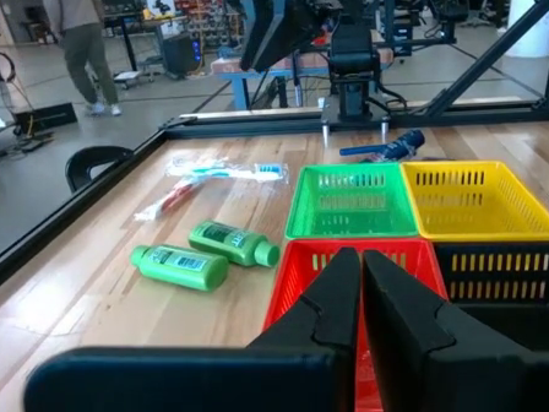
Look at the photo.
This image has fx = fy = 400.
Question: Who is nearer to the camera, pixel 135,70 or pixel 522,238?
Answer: Pixel 522,238 sits closer.

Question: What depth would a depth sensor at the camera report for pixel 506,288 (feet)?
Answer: 1.0 feet.

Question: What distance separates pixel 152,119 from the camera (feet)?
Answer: It's 13.1 feet away.

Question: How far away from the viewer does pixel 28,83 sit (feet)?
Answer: It's 15.4 feet away.

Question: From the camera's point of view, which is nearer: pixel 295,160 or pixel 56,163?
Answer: Pixel 295,160.

